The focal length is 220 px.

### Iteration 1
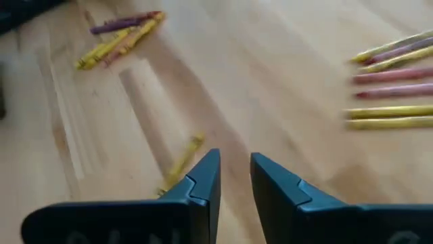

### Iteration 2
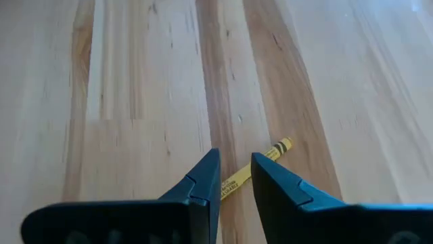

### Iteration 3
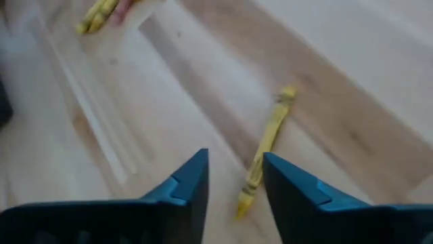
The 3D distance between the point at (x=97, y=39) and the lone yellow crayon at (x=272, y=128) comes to 20 cm.
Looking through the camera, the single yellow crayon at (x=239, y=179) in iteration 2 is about 15 cm away.
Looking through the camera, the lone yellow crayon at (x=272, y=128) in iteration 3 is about 14 cm away.
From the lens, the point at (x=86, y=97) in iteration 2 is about 16 cm away.
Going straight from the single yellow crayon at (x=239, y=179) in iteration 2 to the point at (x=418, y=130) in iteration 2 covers 16 cm.
